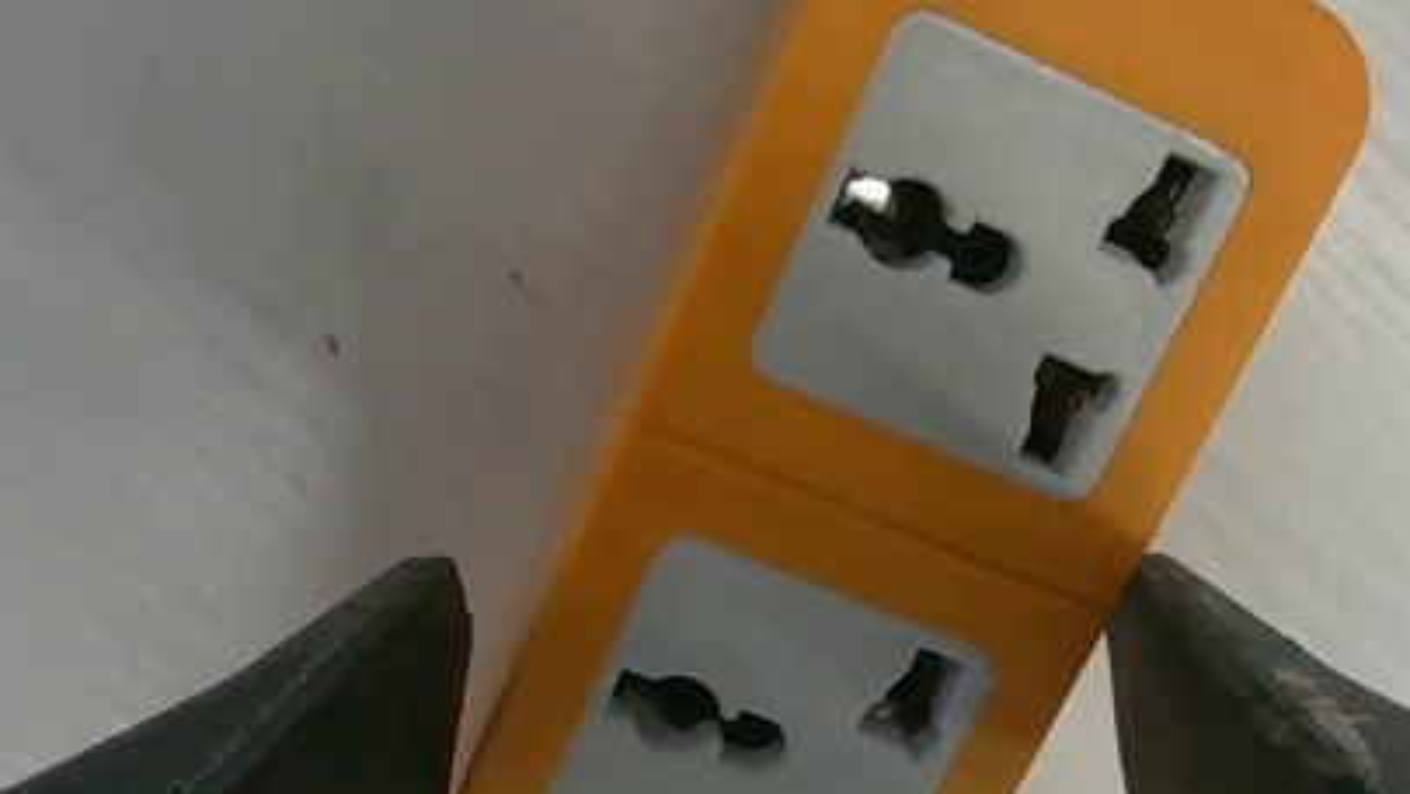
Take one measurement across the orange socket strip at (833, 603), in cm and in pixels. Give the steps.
Physical span: about 4.8 cm
Edge pixels: (592, 483), (1053, 714)
Span in pixels = sqrt((1053 - 592)^2 + (714 - 483)^2) = 516 px
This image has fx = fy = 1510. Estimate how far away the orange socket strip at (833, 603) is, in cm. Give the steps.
Depth = focal length * physical span / span in pixels = 1510 * 4.8 / 516 = 14.0 cm
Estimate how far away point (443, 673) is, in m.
0.143
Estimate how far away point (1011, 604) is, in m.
0.137
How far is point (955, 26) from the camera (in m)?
0.124
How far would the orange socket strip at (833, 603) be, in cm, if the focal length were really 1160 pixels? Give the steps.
Depth = focal length * physical span / span in pixels = 1160 * 4.8 / 516 = 10.8 cm
